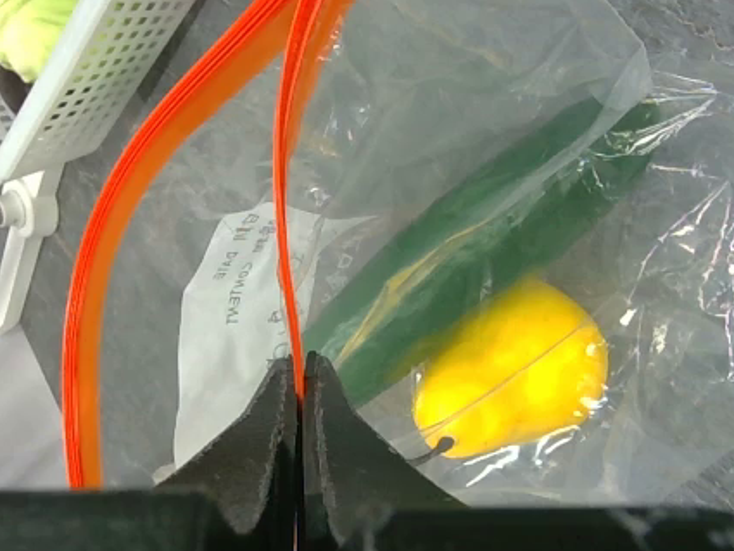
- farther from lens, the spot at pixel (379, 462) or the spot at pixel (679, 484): the spot at pixel (679, 484)
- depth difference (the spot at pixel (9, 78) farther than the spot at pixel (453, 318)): 0.190 metres
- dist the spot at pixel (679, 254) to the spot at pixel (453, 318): 0.105 metres
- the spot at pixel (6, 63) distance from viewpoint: 0.386 metres
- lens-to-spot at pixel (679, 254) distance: 0.284 metres
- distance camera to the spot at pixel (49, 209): 0.595 metres
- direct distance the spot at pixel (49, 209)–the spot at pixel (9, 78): 0.181 metres
